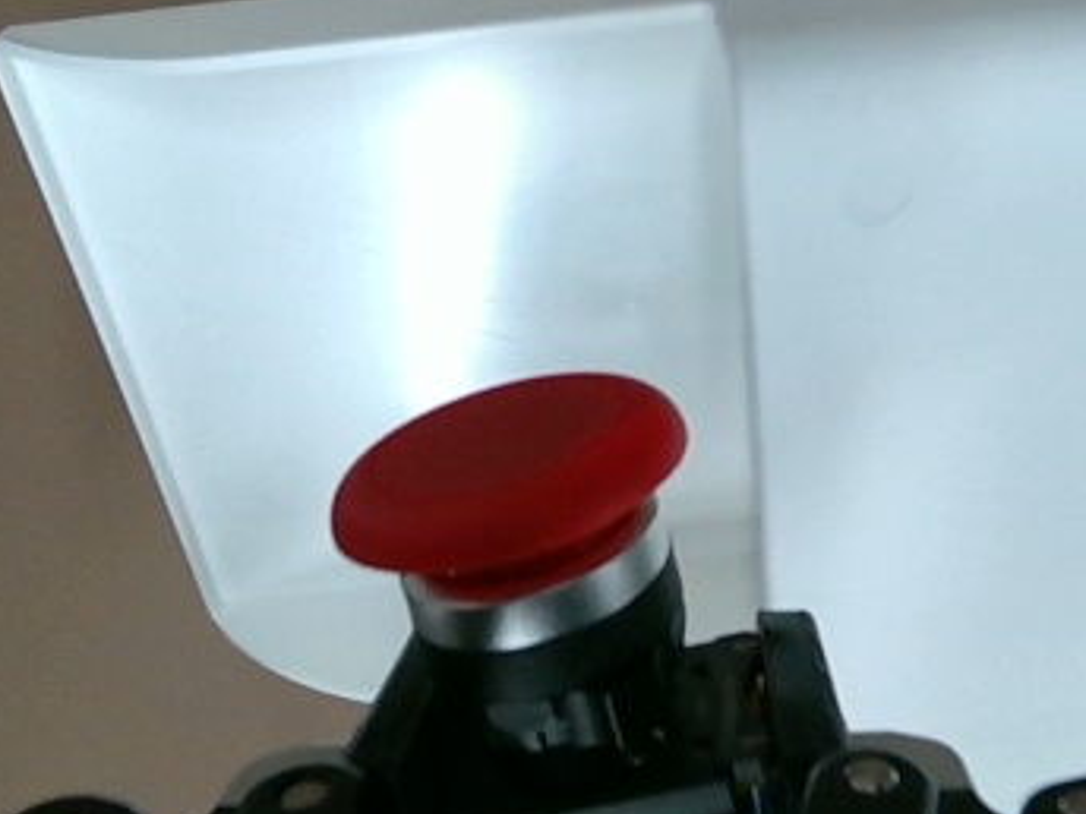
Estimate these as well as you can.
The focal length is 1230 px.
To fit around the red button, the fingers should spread 38 mm.
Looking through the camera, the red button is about 122 mm away.
